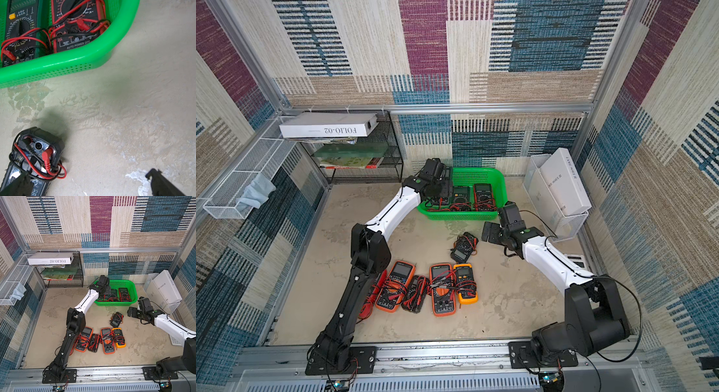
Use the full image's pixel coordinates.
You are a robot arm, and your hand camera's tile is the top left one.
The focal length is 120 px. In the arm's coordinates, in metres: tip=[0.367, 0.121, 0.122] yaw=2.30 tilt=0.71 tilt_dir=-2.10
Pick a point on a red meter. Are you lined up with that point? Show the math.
Red meter: at (76, 25)
Going straight down, the gripper lands at: (108, 158)
Offset right in the picture ~ -0.039 m
Offset up in the picture ~ 0.190 m
Picture right, in the arm's axes = (cos(yaw), sin(yaw)) = (cos(2.30), sin(2.30)) = (-0.666, 0.746)
Picture up, in the arm's axes = (-sin(yaw), cos(yaw)) = (-0.746, -0.666)
Move = offset right * picture right + offset up * picture up = -0.039 * (-0.666, 0.746) + 0.190 * (-0.746, -0.666) = (-0.116, -0.156) m
New position = tip + move = (0.367, 0.121) + (-0.116, -0.156) = (0.251, -0.035) m
Distance to move = sqrt((-0.116)**2 + (-0.156)**2) = 0.194 m
Lined up (within 0.02 m)? 0.194 >= 0.02, so no
